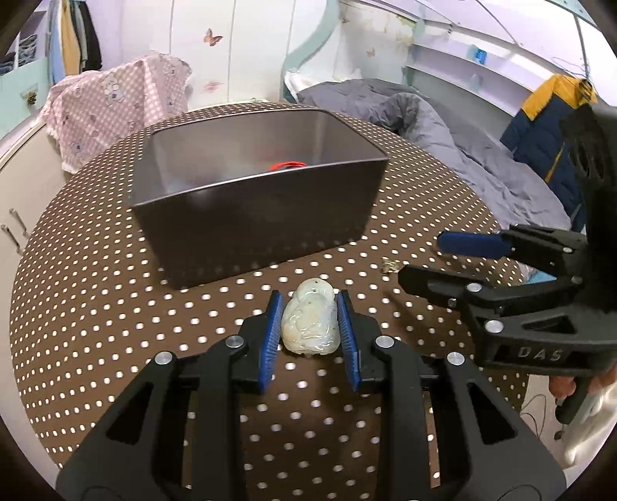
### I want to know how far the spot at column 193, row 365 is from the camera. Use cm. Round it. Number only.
7

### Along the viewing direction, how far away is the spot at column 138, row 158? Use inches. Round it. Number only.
9

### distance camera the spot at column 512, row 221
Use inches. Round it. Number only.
22

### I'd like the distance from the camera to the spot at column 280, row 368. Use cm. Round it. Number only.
11

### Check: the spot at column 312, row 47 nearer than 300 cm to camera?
yes

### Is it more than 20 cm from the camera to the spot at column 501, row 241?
no

